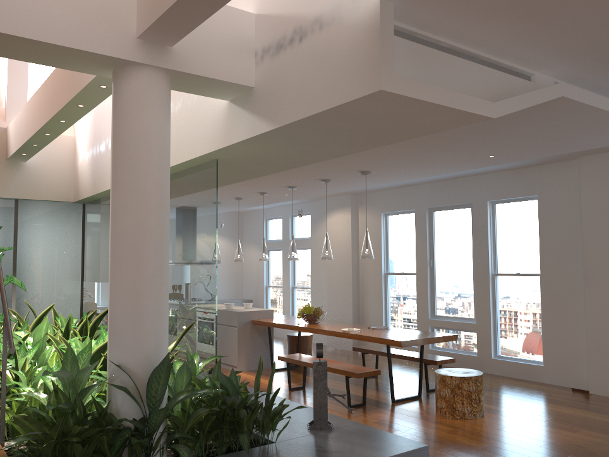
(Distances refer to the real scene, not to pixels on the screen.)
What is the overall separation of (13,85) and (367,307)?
20.2 ft

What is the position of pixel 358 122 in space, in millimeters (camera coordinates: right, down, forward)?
(309, -603, 3202)

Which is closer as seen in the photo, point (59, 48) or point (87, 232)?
point (59, 48)

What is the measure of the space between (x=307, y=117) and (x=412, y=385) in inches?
184

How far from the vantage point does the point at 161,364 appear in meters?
2.86

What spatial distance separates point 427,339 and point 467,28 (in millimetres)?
3615

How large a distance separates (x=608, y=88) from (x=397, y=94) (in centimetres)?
222

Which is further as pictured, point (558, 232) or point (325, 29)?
point (558, 232)

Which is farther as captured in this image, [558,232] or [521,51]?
[558,232]

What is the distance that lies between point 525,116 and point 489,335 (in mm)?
4262

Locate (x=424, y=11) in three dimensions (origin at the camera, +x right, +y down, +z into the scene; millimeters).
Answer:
(594, -1075, 2778)

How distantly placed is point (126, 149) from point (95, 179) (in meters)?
3.43

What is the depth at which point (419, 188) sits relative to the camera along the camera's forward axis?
8.67 meters

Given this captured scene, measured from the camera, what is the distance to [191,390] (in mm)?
3186

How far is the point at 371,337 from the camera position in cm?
598

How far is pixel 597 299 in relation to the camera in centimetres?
631

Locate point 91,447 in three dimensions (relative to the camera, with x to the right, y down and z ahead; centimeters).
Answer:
(-105, 108, 276)

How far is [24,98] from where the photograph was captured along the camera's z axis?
6720 millimetres

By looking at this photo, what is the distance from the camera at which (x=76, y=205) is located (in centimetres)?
704

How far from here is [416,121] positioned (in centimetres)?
318

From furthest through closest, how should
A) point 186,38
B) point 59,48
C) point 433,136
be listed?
point 433,136, point 186,38, point 59,48

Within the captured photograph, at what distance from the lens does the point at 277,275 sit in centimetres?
1197

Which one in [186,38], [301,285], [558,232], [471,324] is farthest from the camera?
[301,285]
